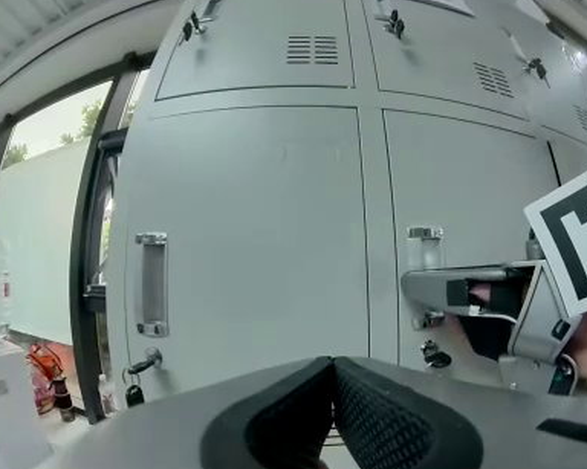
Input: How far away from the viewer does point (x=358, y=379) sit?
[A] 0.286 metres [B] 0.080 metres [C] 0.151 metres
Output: B
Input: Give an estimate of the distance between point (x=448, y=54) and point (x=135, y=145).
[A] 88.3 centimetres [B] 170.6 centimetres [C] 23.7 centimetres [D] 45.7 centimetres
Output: D
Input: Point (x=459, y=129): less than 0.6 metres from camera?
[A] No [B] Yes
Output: B
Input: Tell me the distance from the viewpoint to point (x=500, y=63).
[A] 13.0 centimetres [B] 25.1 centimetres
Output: B
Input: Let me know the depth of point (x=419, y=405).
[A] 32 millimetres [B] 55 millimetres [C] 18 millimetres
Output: B
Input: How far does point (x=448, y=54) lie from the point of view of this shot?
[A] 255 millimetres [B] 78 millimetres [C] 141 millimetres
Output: A
